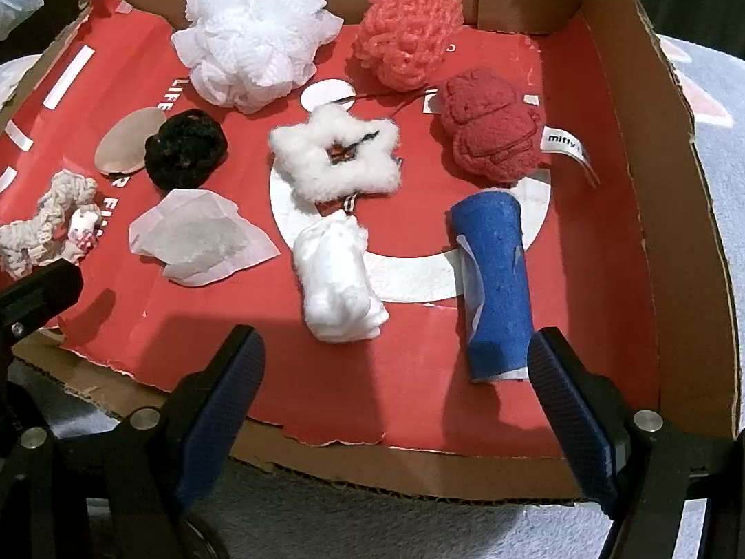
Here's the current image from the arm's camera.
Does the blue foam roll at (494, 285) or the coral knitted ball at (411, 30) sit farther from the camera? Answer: the coral knitted ball
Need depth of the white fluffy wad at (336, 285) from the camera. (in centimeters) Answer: 15.4 centimeters
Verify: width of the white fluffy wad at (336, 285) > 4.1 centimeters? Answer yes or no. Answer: no
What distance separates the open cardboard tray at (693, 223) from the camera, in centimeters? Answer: 10.6 centimeters
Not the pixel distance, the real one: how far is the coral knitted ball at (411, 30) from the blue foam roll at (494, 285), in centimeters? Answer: 13.0 centimeters
